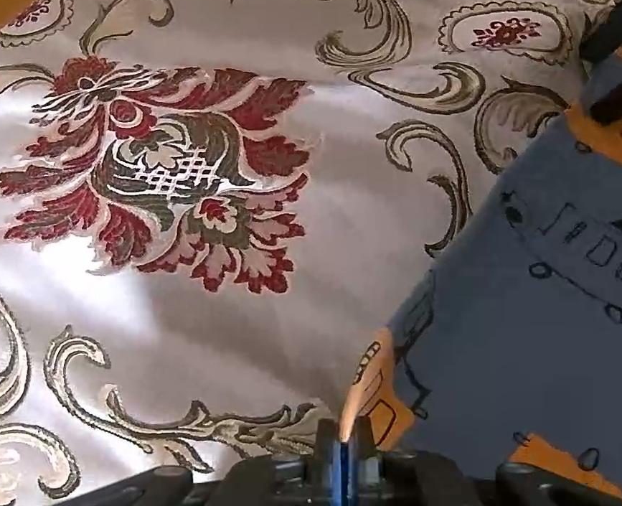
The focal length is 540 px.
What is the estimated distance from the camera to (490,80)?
0.814 feet

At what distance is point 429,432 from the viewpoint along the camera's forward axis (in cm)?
18.4

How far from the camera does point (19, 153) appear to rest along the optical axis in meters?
0.249

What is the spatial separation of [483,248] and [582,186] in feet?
0.199

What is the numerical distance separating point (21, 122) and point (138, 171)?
89 mm

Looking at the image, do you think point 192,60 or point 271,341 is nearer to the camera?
point 271,341

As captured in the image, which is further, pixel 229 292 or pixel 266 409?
pixel 229 292

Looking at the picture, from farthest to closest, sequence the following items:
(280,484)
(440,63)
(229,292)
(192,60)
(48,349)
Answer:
(192,60), (440,63), (229,292), (48,349), (280,484)

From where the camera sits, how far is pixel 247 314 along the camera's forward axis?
0.222m

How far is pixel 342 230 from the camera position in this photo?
24.0 cm

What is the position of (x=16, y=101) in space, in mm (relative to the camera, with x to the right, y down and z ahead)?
(-176, -94, 276)

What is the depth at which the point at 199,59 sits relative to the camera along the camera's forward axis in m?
0.292

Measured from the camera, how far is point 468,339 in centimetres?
20.3

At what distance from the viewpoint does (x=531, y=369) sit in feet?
0.621

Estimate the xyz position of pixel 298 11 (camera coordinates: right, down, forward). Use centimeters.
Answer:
(-0.9, -14.7, 30.0)

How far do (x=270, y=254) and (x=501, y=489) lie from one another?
165 millimetres

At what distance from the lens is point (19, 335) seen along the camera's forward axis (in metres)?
0.196

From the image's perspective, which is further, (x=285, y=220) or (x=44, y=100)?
(x=44, y=100)

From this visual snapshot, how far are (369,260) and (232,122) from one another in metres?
0.100

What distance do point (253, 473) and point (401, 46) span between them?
254 mm

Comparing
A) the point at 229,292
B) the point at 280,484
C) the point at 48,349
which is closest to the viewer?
the point at 280,484

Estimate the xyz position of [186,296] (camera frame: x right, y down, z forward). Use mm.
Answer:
(-53, 18, 221)

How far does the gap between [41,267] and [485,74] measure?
228 mm
